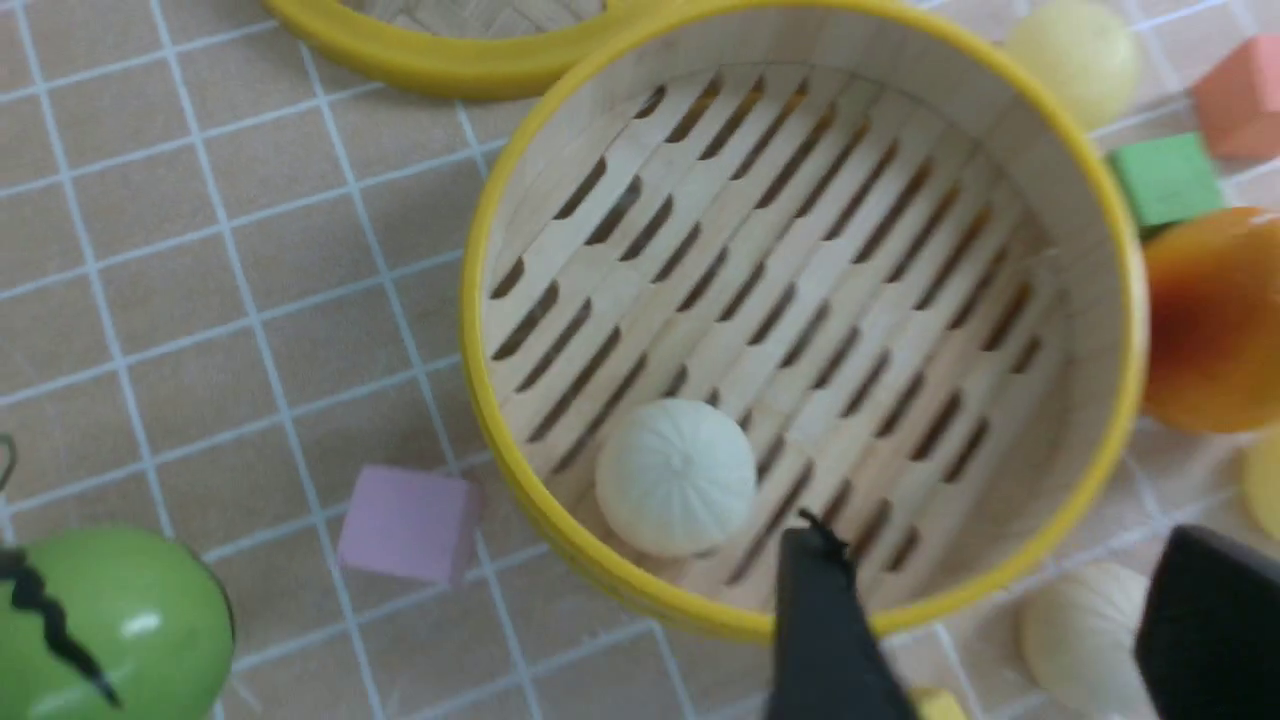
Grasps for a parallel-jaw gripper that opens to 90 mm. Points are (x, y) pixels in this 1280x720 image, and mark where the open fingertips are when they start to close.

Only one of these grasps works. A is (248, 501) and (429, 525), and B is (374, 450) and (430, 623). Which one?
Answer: B

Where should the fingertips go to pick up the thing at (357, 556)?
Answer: [[332, 511], [509, 544]]

